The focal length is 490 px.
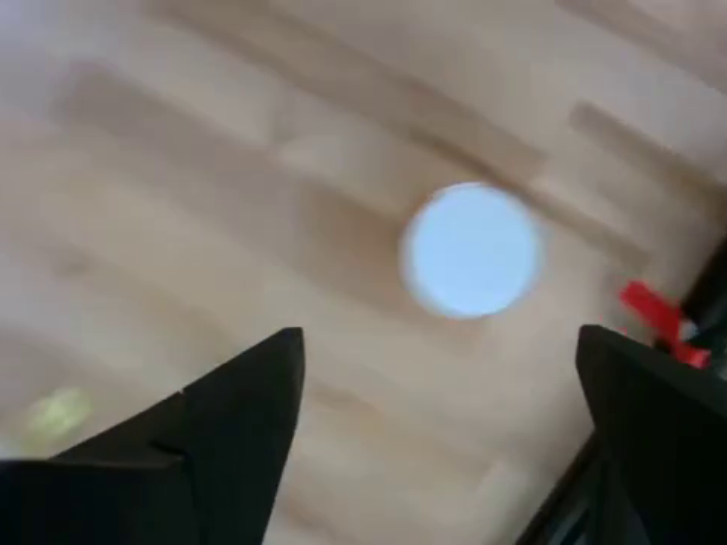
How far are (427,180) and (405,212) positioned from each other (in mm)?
18

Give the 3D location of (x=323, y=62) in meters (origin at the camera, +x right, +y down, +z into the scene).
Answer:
(-0.017, -0.092, 0.218)

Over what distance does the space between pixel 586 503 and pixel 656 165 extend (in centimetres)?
16.7

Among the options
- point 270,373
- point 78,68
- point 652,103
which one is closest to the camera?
point 270,373

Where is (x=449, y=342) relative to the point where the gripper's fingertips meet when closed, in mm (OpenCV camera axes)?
(23, 17, 135)

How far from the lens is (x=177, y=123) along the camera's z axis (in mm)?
231

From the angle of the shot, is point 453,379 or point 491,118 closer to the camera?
point 491,118

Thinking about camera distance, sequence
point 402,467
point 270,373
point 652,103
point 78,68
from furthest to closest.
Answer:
point 402,467 → point 78,68 → point 652,103 → point 270,373

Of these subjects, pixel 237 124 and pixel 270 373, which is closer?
pixel 270 373

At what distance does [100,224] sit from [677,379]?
249 mm

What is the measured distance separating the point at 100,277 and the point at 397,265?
14.6 centimetres

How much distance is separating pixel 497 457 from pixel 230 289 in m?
0.16

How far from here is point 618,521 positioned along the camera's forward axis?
208mm

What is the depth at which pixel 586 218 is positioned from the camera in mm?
220

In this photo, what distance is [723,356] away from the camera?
0.668 feet

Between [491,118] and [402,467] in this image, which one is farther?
[402,467]

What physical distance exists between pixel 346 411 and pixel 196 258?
0.351ft

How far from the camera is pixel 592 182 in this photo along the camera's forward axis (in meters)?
0.22

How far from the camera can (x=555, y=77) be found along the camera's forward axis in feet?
0.68

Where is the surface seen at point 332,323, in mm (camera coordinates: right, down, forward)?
(-15, 25, 247)

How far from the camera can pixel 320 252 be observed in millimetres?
239

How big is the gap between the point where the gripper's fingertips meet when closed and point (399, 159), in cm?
13.6

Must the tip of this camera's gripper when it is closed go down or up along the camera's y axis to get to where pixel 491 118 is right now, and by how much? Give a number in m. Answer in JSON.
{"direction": "up", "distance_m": 0.086}

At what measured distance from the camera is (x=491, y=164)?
0.22m

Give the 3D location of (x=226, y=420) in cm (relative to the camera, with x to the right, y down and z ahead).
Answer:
(-1.9, 2.0, 7.0)

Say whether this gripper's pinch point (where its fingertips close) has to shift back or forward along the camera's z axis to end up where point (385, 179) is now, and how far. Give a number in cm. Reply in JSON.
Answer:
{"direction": "forward", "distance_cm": 11.9}

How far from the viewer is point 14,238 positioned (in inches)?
9.97
